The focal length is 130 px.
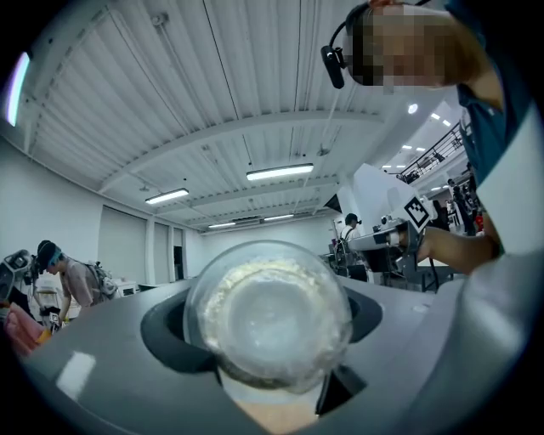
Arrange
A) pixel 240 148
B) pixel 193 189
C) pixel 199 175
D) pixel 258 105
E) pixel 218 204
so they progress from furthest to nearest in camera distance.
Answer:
1. pixel 218 204
2. pixel 193 189
3. pixel 199 175
4. pixel 240 148
5. pixel 258 105

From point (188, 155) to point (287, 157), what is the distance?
1.79 meters

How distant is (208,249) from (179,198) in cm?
294.9

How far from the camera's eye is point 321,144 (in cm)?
191.4

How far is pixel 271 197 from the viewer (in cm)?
402.7

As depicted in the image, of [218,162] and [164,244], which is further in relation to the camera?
[164,244]

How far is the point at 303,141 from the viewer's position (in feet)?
6.50

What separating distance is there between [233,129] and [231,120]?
21.1 centimetres

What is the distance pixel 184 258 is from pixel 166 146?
4.75 m

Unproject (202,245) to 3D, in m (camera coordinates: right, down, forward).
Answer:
(-3.001, 1.336, 5.293)

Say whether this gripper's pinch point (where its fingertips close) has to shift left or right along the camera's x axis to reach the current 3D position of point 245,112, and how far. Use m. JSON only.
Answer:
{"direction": "left", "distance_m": 0.316}

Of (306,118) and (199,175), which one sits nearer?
(306,118)

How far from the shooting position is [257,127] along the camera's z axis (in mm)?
1382

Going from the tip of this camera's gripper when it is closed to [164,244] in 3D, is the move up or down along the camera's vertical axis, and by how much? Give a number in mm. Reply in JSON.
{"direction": "down", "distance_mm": 998}

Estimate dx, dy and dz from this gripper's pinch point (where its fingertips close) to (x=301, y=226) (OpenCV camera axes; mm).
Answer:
(1384, 395, 5423)

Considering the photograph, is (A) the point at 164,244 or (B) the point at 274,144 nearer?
(B) the point at 274,144

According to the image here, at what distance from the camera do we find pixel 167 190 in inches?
101.77

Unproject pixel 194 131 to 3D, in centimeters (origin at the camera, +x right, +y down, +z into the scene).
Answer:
(-103.8, -117.4, 142.3)

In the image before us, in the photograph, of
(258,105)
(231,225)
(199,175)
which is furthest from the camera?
(231,225)

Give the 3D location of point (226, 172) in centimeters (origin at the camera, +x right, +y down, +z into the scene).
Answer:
(-88.2, -90.7, 247.1)

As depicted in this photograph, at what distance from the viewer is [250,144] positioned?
191.1 cm

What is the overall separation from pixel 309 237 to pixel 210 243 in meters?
4.40

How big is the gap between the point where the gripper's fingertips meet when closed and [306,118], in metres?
1.85

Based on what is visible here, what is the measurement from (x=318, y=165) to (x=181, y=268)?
6128 mm

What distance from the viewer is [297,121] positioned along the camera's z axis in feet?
4.49

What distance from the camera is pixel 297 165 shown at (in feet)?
7.06

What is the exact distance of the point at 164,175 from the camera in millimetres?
2088
